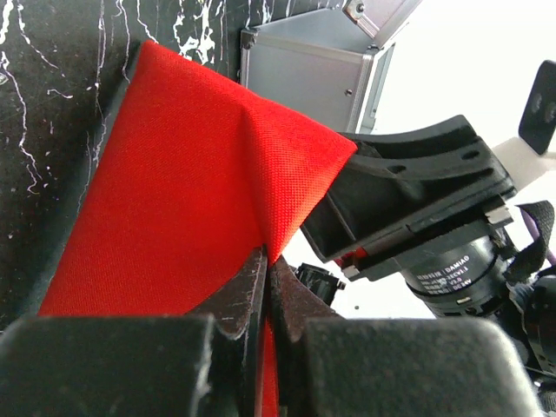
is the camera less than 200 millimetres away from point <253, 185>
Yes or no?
yes
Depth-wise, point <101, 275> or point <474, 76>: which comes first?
point <101, 275>
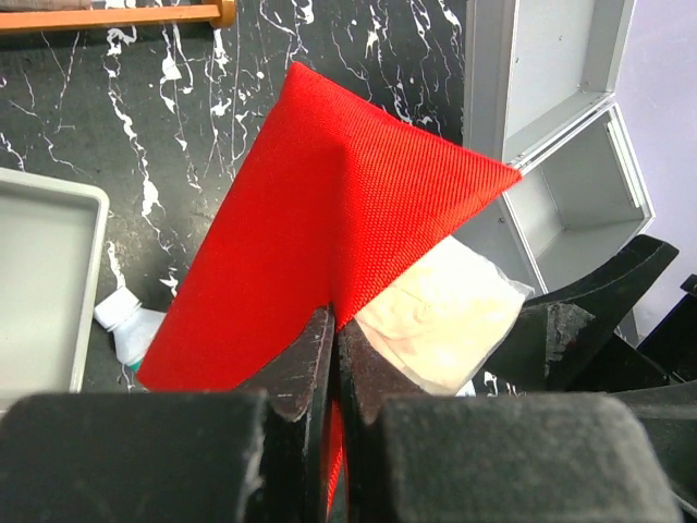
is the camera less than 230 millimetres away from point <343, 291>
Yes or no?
yes
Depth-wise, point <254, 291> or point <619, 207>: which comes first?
point <254, 291>
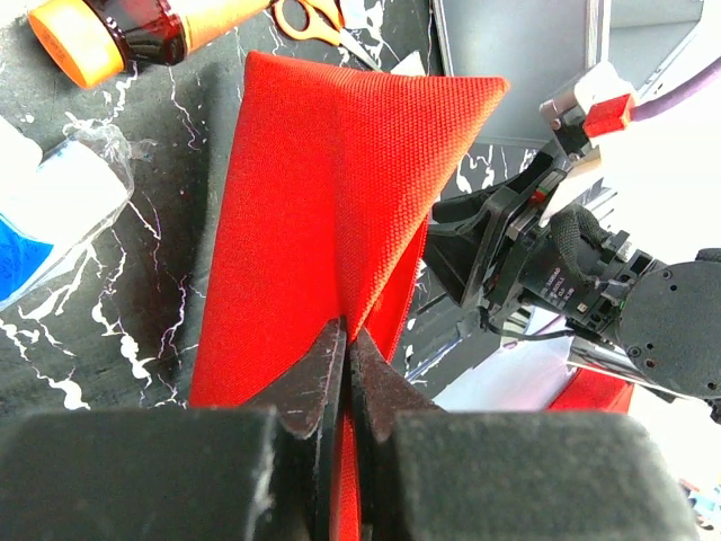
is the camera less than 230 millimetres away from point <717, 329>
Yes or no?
yes
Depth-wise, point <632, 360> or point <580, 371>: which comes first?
point <632, 360>
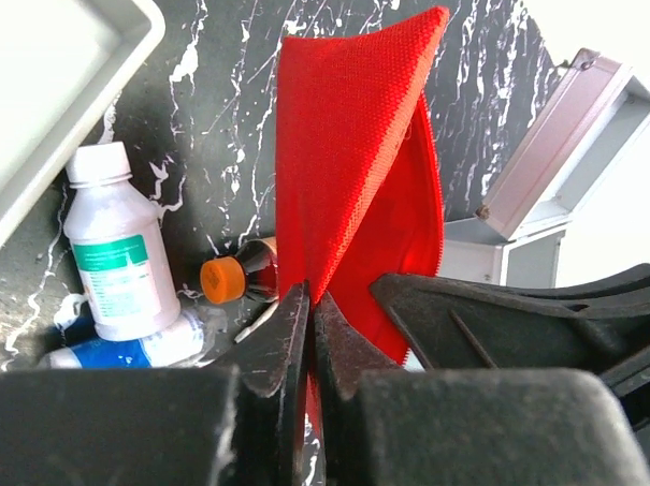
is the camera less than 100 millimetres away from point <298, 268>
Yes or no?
no
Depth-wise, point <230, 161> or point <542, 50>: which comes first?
point <230, 161>
